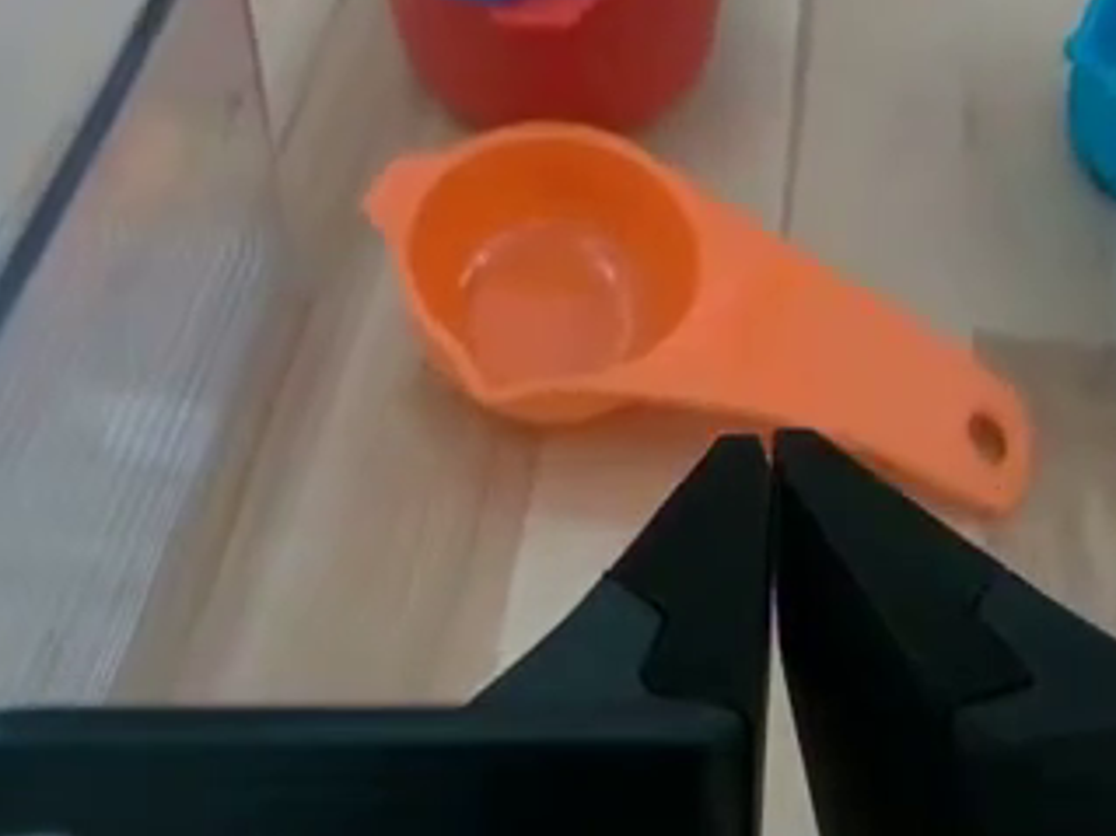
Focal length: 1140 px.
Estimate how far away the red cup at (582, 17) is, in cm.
25.1
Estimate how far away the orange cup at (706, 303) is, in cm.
22.0
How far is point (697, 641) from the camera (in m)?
0.065
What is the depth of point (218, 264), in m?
0.242
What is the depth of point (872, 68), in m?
0.291
